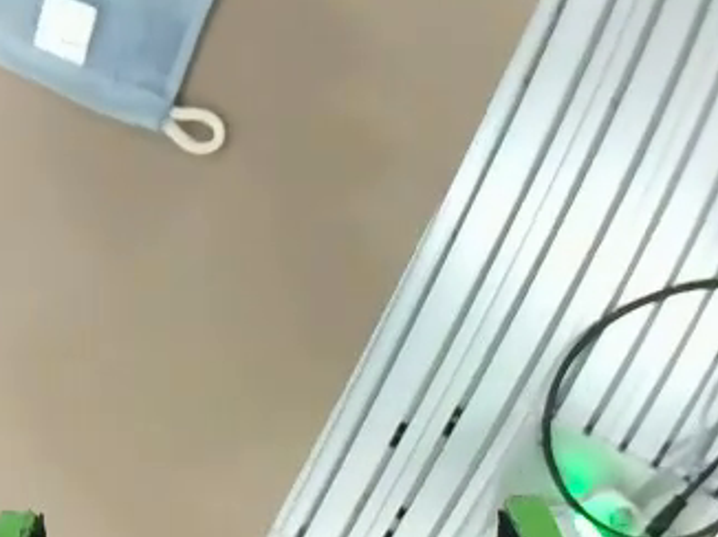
### From where this photo was taken, how far away is pixel (437, 271)? Tell me briefly.
I'd say 54.0 cm.

### Can you tell how far pixel (516, 7) is from the camera? Tell me briefly.
37.5 cm.

### what's the real distance pixel (102, 397) to pixel (494, 113)
Tell me briefly.
Approximately 30.5 cm.

